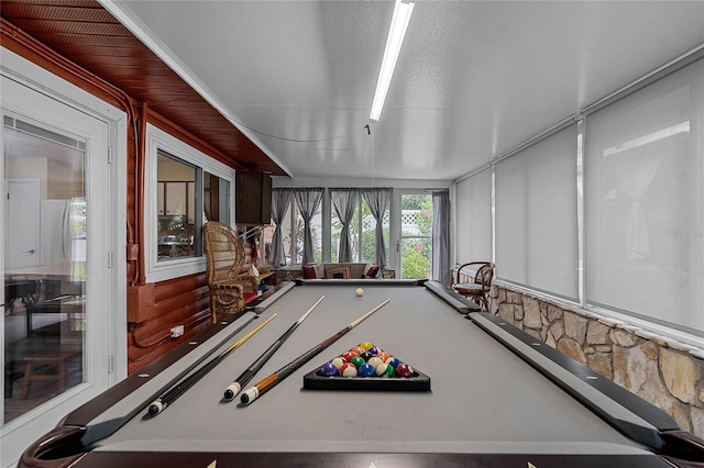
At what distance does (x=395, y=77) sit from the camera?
2518 mm

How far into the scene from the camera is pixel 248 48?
6.98 feet

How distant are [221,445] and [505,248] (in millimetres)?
5072

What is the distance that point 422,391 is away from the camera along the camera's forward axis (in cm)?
110

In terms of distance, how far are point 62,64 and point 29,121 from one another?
0.44 m

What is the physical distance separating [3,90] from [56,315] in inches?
51.1

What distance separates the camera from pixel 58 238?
2203 mm

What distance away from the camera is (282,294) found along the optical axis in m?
2.85

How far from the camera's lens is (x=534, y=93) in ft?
9.39

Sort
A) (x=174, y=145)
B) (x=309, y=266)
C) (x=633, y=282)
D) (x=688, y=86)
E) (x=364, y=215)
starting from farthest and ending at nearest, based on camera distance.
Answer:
1. (x=364, y=215)
2. (x=309, y=266)
3. (x=174, y=145)
4. (x=633, y=282)
5. (x=688, y=86)

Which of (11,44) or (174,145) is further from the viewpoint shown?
(174,145)

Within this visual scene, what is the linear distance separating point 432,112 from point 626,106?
152 cm

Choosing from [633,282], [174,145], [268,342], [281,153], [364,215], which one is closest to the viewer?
[268,342]

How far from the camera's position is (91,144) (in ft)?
7.91

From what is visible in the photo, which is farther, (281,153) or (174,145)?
(281,153)

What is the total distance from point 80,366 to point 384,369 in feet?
7.54

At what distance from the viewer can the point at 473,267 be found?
21.1 feet

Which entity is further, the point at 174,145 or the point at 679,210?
the point at 174,145

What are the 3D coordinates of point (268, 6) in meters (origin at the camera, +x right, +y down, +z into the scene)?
(-0.40, -1.11, 1.71)

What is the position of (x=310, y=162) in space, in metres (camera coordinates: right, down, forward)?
(-0.65, -1.14, 5.56)

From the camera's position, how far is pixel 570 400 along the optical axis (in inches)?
41.4

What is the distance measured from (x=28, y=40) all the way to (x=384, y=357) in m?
2.43

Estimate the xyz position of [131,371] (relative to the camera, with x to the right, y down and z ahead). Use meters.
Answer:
(-1.76, 1.10, 2.80)
